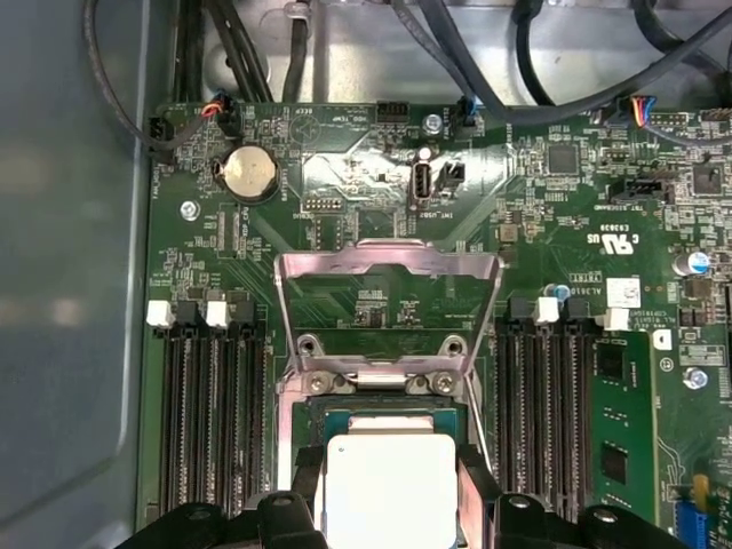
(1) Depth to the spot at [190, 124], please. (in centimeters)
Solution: 16.1 cm
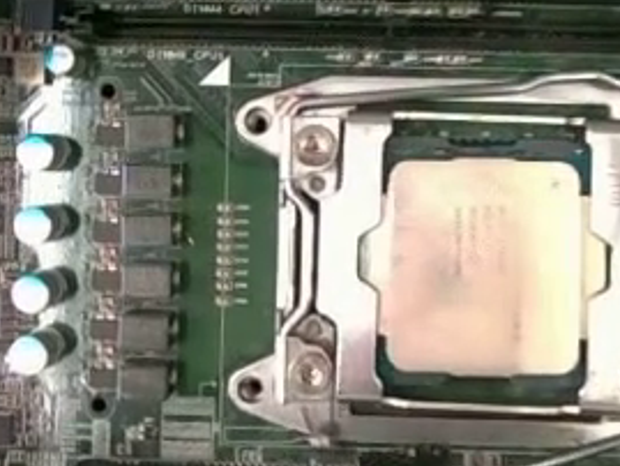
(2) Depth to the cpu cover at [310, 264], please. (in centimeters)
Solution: 18.8 cm
